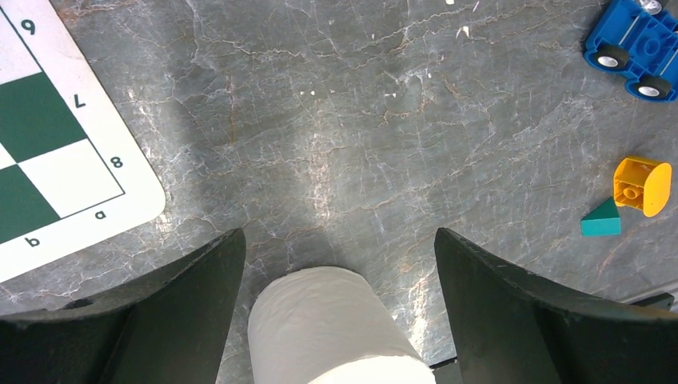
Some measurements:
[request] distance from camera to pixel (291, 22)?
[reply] roughly 21.0 cm
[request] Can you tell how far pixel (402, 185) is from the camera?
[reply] roughly 28.0 cm
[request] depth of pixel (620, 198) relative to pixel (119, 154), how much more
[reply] roughly 18.4 cm
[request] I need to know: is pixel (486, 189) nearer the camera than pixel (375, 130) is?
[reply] no
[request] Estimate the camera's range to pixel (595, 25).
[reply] roughly 29.4 cm
